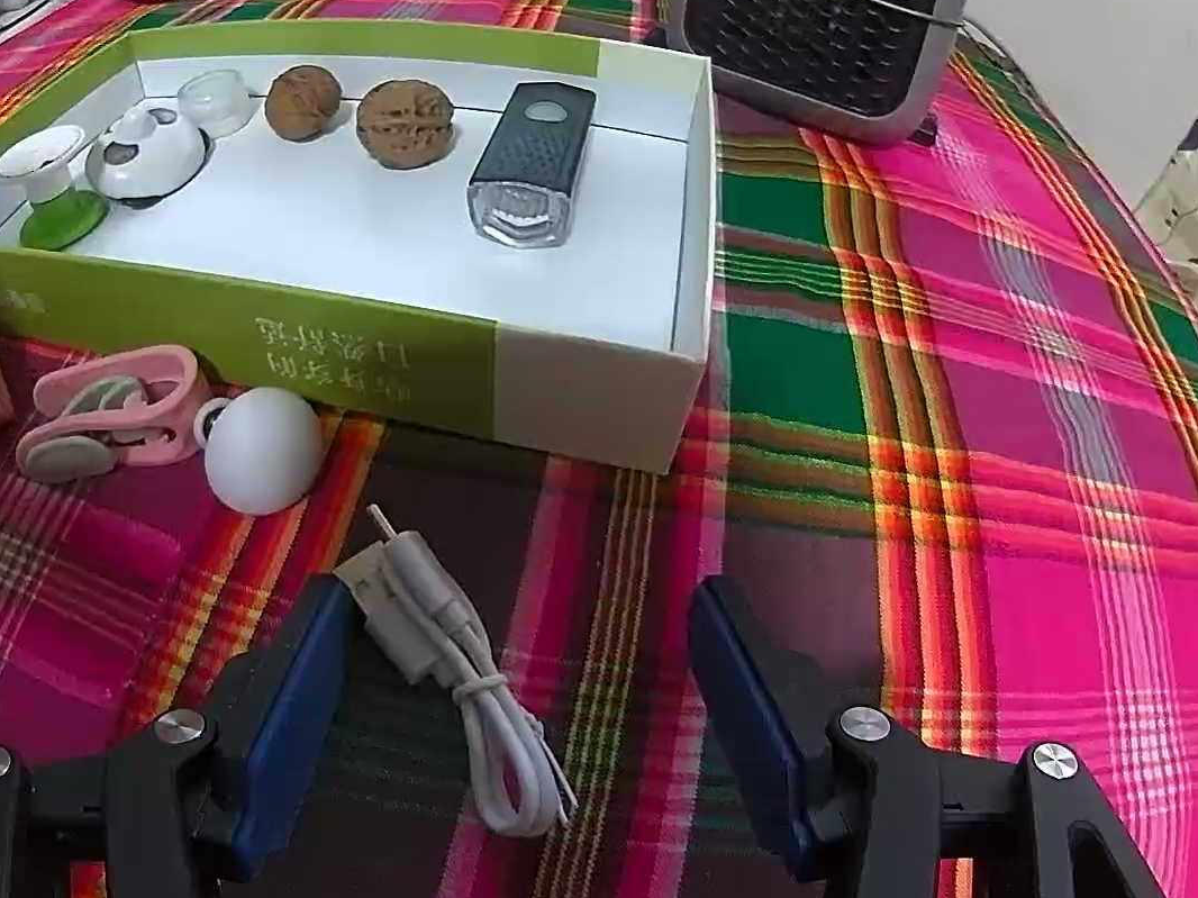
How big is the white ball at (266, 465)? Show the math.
Actual size ≈ 2.4 cm
Opposite edges: (245, 390), (280, 511)
Size in pixels = √((280 - 245)² + (511 - 390)²) = 126 px
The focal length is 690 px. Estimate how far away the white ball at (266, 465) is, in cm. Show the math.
Depth = focal length × actual size / size in pixels = 690 × 2.4 / 126 = 13.1 cm
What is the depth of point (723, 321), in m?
0.175
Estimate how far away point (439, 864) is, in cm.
9.6
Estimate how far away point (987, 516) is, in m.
0.139
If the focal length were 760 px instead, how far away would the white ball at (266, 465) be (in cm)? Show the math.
Depth = focal length × actual size / size in pixels = 760 × 2.4 / 126 = 14.5 cm
